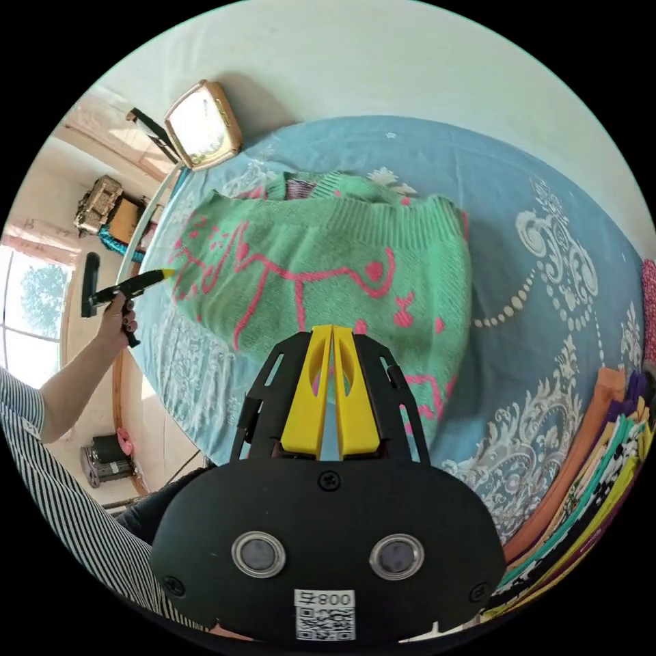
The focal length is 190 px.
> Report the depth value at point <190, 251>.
approximately 0.314 m
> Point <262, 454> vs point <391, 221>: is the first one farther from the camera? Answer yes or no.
no
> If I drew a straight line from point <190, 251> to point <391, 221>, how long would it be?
approximately 0.384 m
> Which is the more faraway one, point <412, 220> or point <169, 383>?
point <169, 383>
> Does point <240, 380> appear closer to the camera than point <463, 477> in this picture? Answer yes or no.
no
